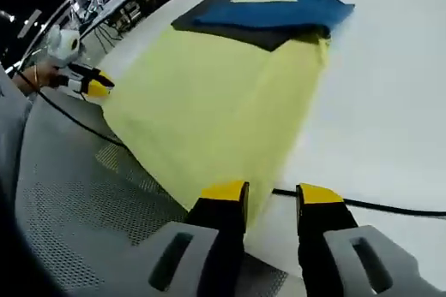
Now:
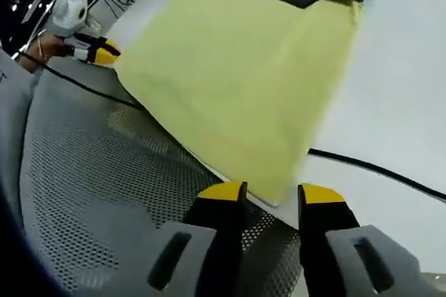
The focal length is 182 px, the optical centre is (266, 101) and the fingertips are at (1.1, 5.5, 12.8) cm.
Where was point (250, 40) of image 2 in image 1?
[221, 86]
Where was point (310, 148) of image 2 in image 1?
[274, 188]
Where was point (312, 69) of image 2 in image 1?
[277, 112]
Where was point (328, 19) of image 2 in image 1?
[294, 59]
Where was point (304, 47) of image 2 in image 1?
[270, 90]
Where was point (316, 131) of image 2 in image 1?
[280, 172]
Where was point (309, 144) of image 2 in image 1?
[272, 185]
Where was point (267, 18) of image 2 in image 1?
[237, 63]
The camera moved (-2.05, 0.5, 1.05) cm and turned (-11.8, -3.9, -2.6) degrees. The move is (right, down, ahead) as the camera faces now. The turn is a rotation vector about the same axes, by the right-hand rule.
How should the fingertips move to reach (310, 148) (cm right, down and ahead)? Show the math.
Same point in image 1: (274, 188)
Lens distortion: too large to triangulate
Depth by eye ~ 13.7 cm
Right of the camera ~ 3.5 cm
Down from the camera ~ 3.8 cm
From the fingertips = (right, down, depth) - fingertips = (3.5, 3.8, 13.7) - (1.1, 5.5, 12.8) = (2.4, -1.7, 0.9) cm
Between the fingers? maybe
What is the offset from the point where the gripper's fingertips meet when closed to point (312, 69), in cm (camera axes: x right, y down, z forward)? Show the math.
Same point in image 1: (277, 112)
Lens distortion: too large to triangulate
Depth by eye ~ 16.7 cm
Right of the camera ~ 4.4 cm
Down from the camera ~ -3.0 cm
From the fingertips = (right, down, depth) - fingertips = (4.4, -3.0, 16.7) - (1.1, 5.5, 12.8) = (3.3, -8.5, 3.9) cm
Between the fingers? no
